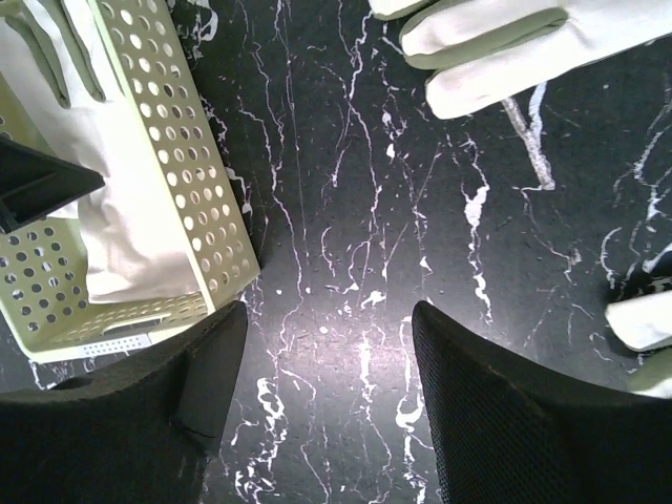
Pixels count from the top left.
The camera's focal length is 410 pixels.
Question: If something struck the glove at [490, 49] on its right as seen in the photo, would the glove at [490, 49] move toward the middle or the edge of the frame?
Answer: the middle

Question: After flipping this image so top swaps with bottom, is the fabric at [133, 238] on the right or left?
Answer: left

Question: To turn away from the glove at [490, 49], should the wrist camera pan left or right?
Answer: left

